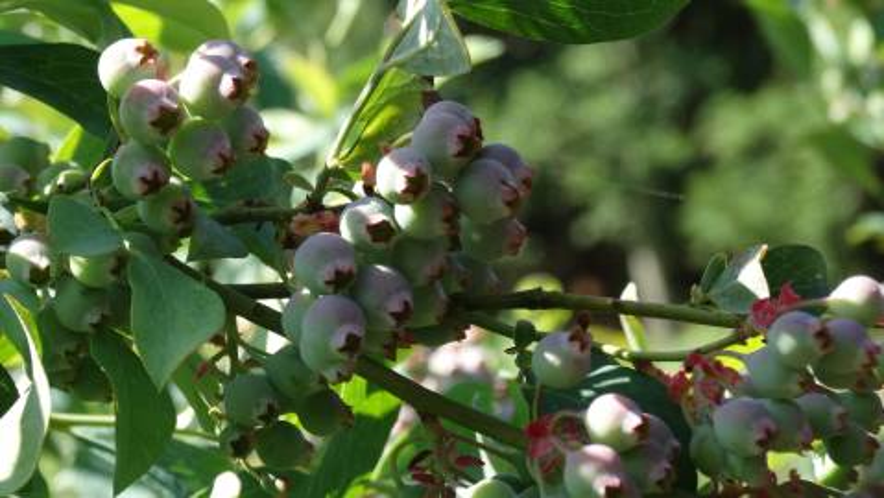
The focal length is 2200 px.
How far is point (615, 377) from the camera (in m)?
0.36
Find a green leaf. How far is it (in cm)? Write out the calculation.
Pixel: (630, 390)
Endpoints: (526, 386), (689, 436)
Apparent span = sqrt((689 - 526)**2 + (436 - 386)**2) = 170 px
Actual span ~ 2.8 cm
Depth = focal length * actual span / apparent span = 2200 * 2.8 / 170 = 36.2 cm
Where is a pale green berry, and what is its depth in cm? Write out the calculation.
Pixel: (128, 65)
Endpoints: (98, 76), (157, 54)
Apparent span = sqrt((157 - 98)**2 + (76 - 54)**2) = 63 px
Actual span ~ 1.0 cm
Depth = focal length * actual span / apparent span = 2200 * 1.0 / 63 = 34.9 cm
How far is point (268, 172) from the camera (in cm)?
39.3
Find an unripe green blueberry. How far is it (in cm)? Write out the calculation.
Pixel: (333, 336)
Endpoints: (327, 379), (336, 296)
Apparent span = sqrt((336 - 327)**2 + (379 - 296)**2) = 83 px
Actual span ~ 1.3 cm
Depth = focal length * actual span / apparent span = 2200 * 1.3 / 83 = 34.5 cm
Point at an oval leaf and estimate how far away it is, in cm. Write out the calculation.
Pixel: (168, 314)
Endpoints: (155, 257), (178, 366)
Apparent span = sqrt((178 - 155)**2 + (366 - 257)**2) = 111 px
Actual span ~ 1.7 cm
Depth = focal length * actual span / apparent span = 2200 * 1.7 / 111 = 33.7 cm
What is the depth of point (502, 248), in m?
0.35
